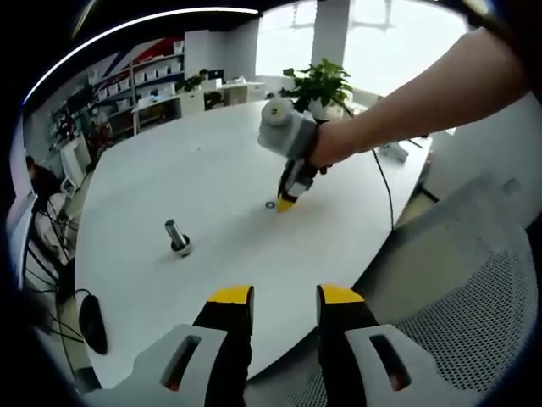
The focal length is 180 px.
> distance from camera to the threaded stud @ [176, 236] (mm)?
240 mm
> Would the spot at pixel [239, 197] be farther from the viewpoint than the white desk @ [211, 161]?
nope
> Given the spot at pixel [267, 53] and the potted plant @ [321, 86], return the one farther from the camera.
the spot at pixel [267, 53]
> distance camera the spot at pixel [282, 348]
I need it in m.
0.177 m
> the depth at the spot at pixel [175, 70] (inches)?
121.3 in
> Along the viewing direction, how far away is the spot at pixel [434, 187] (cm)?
176.2 cm
